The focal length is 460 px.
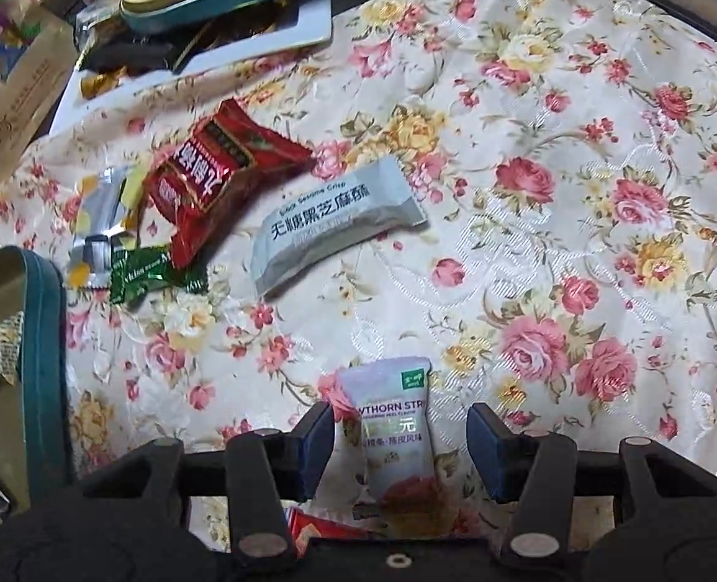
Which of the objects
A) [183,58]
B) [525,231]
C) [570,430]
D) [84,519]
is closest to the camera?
[84,519]

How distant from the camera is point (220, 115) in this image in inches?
8.18

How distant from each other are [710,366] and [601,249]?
2.63 inches

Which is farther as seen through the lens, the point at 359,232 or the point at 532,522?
the point at 359,232

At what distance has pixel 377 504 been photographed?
164 millimetres

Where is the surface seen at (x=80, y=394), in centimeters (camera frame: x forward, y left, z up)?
(21.5, 15.2, -5.5)

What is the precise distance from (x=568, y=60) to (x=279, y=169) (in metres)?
0.159

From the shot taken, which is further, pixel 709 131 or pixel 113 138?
pixel 113 138

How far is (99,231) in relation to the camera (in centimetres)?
22.3

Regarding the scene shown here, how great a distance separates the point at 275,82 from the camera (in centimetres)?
24.0

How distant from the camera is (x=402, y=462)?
6.34 inches

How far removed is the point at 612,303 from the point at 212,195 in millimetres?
175

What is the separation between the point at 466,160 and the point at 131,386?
191 mm

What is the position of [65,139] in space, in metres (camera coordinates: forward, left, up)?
(0.246, 0.192, 0.098)

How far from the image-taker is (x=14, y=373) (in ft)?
0.718

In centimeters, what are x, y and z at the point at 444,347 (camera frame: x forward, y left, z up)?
(17.7, -3.3, -2.2)

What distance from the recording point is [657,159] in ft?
0.584

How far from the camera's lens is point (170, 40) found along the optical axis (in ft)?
0.800

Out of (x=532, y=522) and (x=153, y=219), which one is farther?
(x=153, y=219)

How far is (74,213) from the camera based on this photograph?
0.254 meters

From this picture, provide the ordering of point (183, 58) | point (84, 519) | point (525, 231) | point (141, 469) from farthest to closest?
point (183, 58), point (525, 231), point (141, 469), point (84, 519)

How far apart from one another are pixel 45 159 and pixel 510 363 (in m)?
0.304

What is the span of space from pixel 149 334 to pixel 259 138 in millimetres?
109
